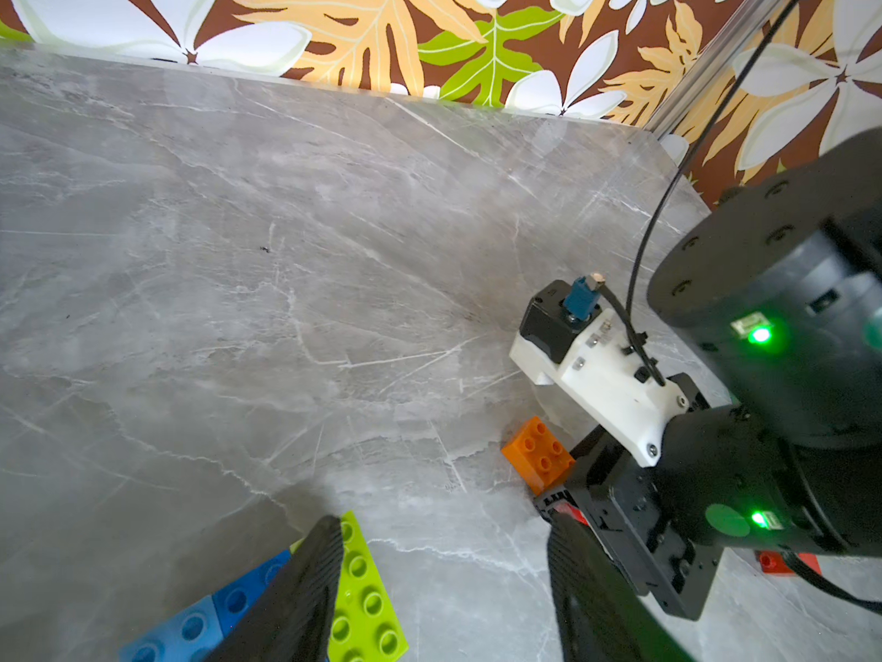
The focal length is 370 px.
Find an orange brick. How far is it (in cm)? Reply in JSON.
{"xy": [537, 453], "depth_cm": 26.2}
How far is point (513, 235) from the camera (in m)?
0.395
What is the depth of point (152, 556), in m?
0.183
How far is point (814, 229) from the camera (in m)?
0.098
